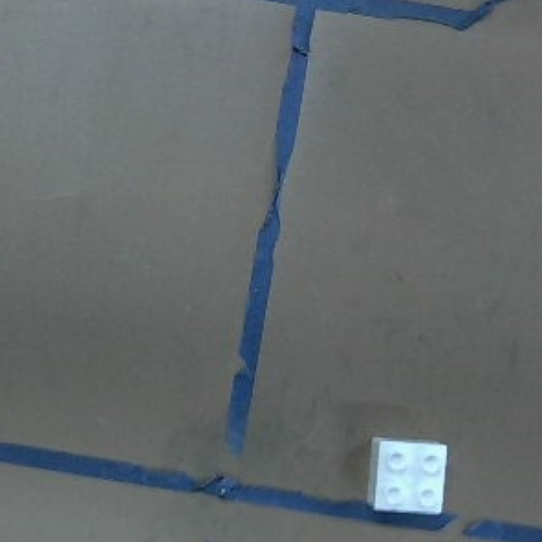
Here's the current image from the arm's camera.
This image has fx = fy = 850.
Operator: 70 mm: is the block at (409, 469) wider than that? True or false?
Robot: False.
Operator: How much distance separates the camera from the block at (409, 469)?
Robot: 15.6 in, roughly.
